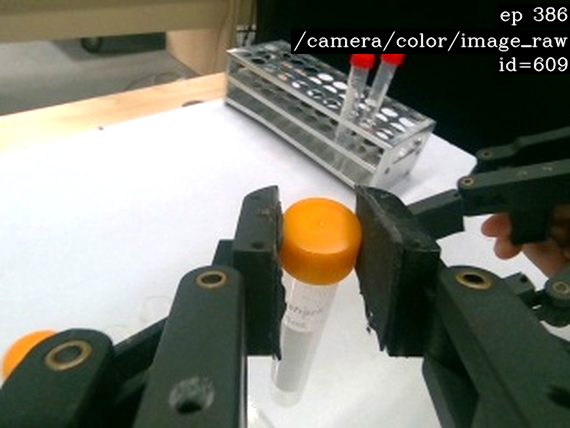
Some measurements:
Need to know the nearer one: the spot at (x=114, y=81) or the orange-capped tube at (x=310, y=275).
the orange-capped tube at (x=310, y=275)

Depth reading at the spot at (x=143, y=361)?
about 71mm

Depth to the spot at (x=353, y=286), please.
about 331mm

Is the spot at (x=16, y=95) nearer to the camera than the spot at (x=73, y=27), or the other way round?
the spot at (x=73, y=27)

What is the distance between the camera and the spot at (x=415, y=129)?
about 412mm

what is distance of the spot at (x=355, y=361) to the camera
about 280mm

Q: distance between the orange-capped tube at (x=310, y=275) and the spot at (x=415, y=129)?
about 356mm

